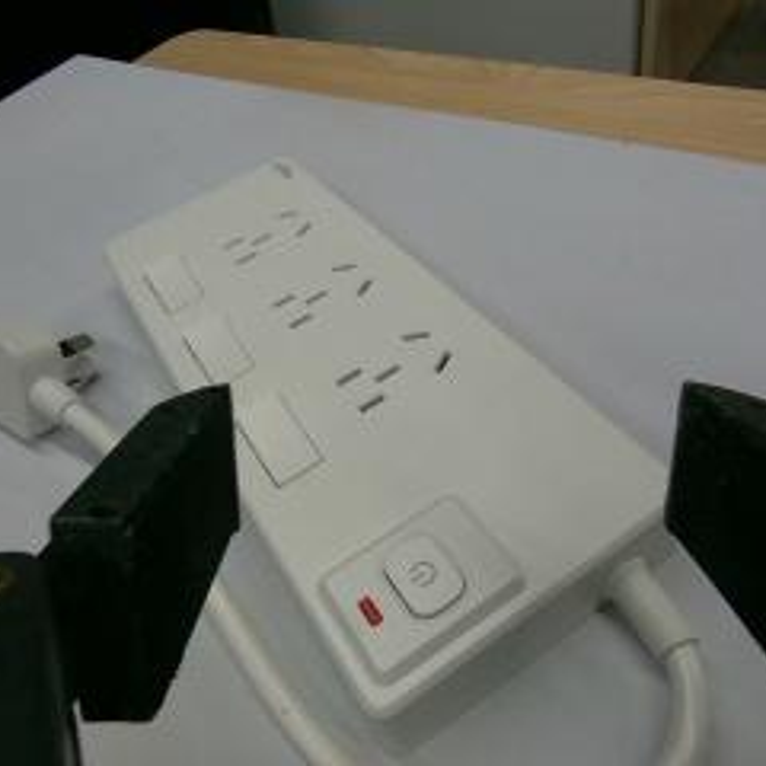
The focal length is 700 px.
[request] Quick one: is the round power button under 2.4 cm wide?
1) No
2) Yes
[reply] 2) Yes
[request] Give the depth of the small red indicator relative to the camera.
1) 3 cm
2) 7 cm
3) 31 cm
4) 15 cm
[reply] 4) 15 cm
